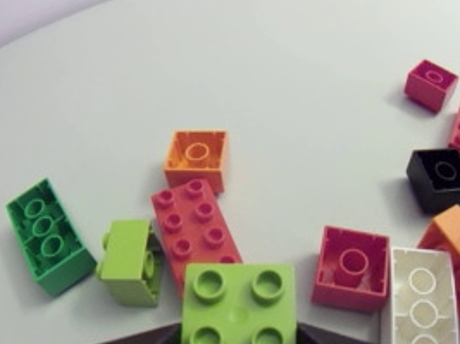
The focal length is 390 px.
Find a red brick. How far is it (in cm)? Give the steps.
Pixel: (197, 227)
Opposite edges: (162, 245), (225, 220)
Size in pixels = √((225 − 162)² + (245 − 220)²) = 68 px
Actual size ≈ 3.2 cm
Distance from the camera = focal length × actual size / size in pixels = 390 × 3.2 / 68 = 18.4 cm
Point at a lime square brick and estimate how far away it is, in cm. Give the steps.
Pixel: (238, 313)
Opposite edges: (181, 317), (294, 320)
Size in pixels = √((294 − 181)² + (320 − 317)²) = 113 px
Actual size ≈ 3.1 cm
Distance from the camera = focal length × actual size / size in pixels = 390 × 3.1 / 113 = 10.7 cm
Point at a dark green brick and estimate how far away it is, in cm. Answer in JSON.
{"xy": [50, 239], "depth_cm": 19.0}
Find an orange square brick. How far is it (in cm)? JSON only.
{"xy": [197, 155], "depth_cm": 22.1}
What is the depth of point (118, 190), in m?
0.232
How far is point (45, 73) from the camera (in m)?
0.325
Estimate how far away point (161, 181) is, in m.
0.232
